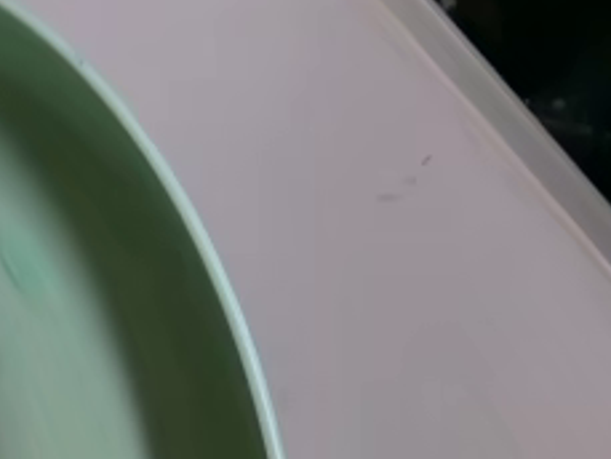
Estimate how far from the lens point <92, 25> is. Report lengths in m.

Approximately 0.487 m.

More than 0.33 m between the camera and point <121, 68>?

Yes.

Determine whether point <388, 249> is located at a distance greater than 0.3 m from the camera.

Yes.

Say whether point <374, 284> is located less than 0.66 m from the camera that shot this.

Yes.

